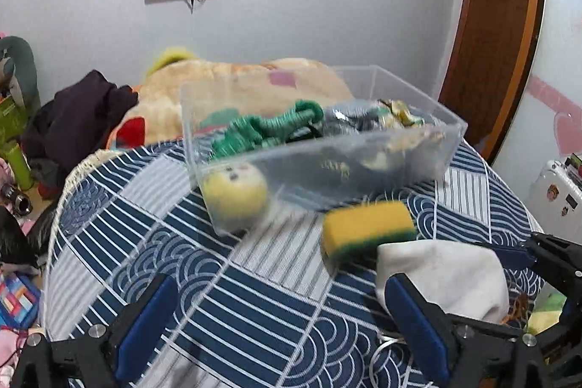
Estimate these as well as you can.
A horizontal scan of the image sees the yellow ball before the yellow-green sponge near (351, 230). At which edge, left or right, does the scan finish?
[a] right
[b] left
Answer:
a
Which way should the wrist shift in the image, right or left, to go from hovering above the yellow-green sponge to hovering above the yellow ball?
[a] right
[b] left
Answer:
b
